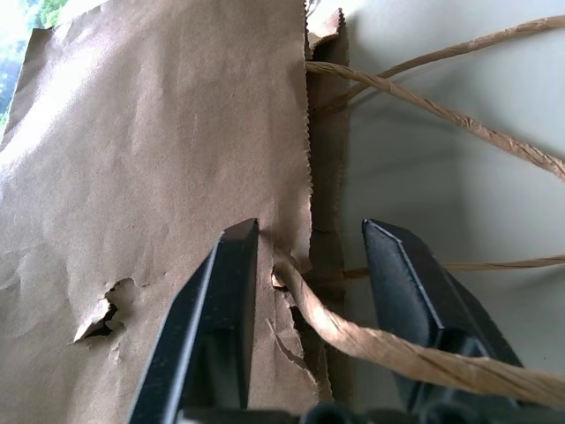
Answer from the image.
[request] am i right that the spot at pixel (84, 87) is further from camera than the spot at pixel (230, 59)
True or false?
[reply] True
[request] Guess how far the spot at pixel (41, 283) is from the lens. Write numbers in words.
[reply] Thirteen centimetres
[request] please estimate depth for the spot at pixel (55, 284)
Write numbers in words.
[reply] Thirteen centimetres
